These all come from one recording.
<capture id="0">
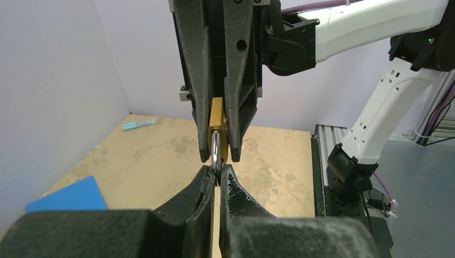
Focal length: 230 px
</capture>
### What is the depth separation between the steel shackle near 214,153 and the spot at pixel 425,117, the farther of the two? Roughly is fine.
53 cm

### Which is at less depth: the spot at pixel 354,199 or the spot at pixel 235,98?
the spot at pixel 235,98

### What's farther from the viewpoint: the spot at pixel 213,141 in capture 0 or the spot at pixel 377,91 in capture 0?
the spot at pixel 377,91 in capture 0

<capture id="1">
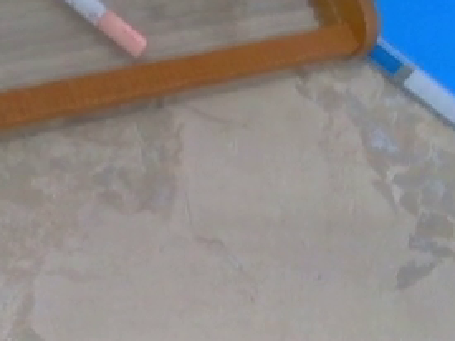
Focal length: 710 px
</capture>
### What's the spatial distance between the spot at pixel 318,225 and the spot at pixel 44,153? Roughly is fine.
17 cm

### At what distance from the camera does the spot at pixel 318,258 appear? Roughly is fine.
44 cm

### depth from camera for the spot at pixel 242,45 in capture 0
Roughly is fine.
16 cm

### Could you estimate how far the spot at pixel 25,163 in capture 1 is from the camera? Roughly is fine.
39 cm

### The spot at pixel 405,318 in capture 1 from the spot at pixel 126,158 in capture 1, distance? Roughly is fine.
19 cm

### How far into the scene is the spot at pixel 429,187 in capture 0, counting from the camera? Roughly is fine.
57 cm

